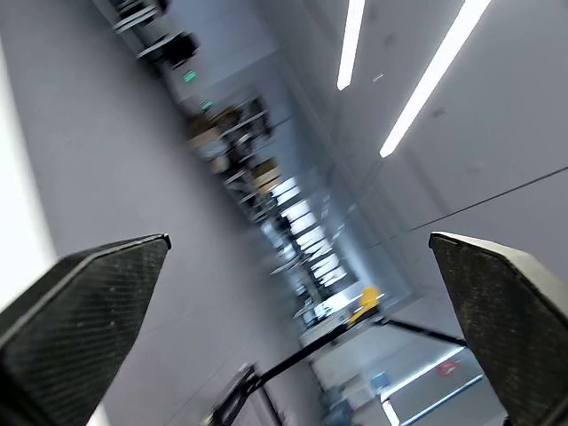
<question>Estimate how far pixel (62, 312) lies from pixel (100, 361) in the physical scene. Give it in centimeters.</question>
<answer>1.9 centimeters</answer>
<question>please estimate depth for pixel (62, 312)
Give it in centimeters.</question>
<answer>5.7 centimeters</answer>
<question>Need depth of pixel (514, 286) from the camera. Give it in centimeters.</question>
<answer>6.2 centimeters</answer>
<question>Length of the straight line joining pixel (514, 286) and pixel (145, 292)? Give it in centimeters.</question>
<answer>10.1 centimeters</answer>
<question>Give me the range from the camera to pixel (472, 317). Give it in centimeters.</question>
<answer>7.7 centimeters</answer>
